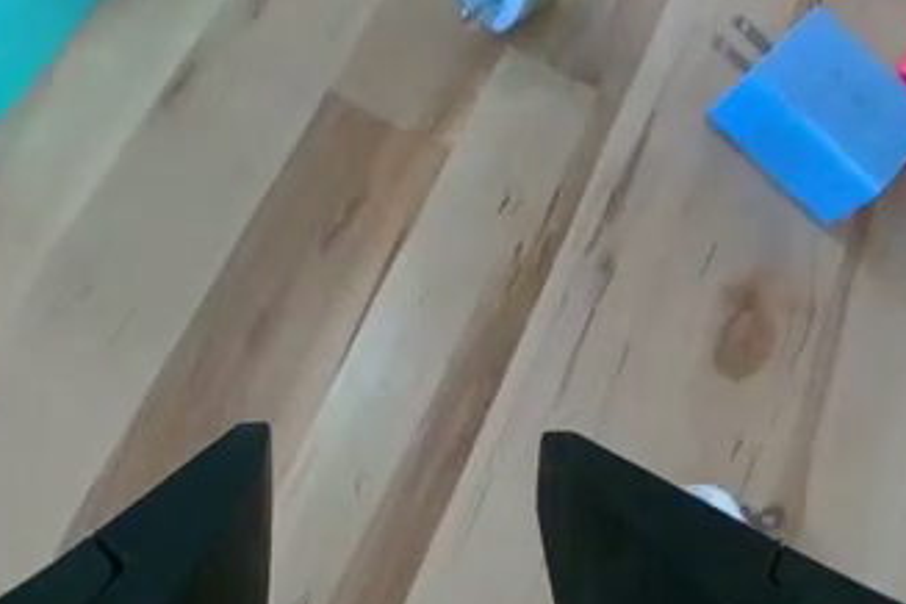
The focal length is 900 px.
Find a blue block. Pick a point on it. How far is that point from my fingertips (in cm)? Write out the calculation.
Where the fingertips would meet: at (408, 482), depth ≈ 11.0 cm
Blue block: at (821, 112), depth ≈ 28.0 cm
Ahead = object depth - fingertip depth = 28.0 - 11.0 = 17.0 cm
Right of the fingertips ≈ 14.6 cm
Down from the fingertips ≈ -8.6 cm
Distance = sqrt(ahead^2 + right^2 + down^2) = sqrt(17.0^2 + 14.6^2 + (-8.6)^2) = 24.0 cm
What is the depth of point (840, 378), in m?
0.283
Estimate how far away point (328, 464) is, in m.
0.248
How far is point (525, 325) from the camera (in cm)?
27.1
